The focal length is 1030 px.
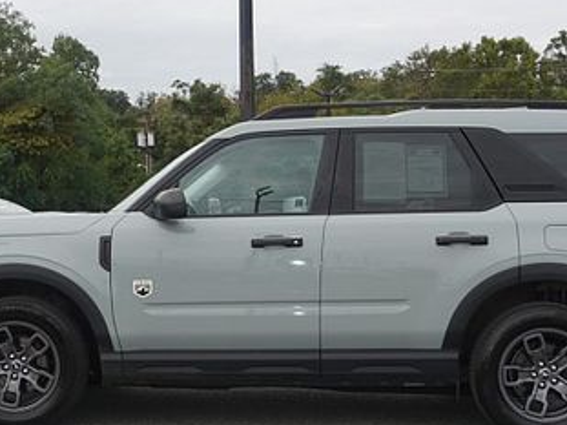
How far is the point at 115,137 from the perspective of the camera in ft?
205

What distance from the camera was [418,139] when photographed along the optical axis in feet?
20.8

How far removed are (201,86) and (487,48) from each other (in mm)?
18494

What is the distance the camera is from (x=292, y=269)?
6.06 m

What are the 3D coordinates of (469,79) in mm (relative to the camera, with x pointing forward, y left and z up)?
(58380, -10281, 7369)

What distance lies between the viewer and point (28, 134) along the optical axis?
2039 inches

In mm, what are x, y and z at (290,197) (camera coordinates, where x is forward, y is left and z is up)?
(6242, -42, 87)

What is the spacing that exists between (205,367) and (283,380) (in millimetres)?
469

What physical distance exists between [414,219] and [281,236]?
79cm

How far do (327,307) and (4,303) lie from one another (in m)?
1.93

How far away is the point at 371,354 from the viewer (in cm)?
608

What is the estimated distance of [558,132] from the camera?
6.36 metres

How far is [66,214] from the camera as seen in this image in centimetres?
654

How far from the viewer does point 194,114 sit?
67.1 m

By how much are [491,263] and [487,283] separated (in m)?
0.12

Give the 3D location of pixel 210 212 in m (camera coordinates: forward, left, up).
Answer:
(6.21, 0.44, 0.00)

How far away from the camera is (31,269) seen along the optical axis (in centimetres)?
614

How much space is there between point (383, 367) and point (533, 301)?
3.21ft
